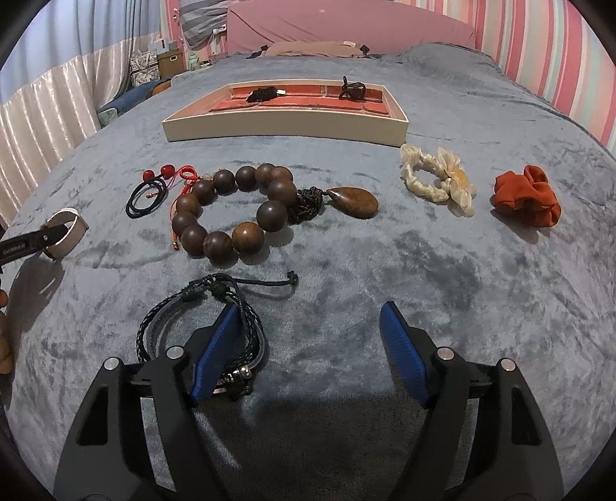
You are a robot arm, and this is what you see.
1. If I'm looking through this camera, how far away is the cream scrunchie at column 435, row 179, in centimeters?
about 21.3 centimeters
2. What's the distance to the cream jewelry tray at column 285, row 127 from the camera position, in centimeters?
about 25.9 centimeters
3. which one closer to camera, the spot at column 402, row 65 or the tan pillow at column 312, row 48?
the spot at column 402, row 65
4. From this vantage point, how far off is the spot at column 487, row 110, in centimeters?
about 42.5 centimeters
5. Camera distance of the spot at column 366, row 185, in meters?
about 0.198 meters
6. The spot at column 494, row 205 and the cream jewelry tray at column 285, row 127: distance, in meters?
about 0.249 meters
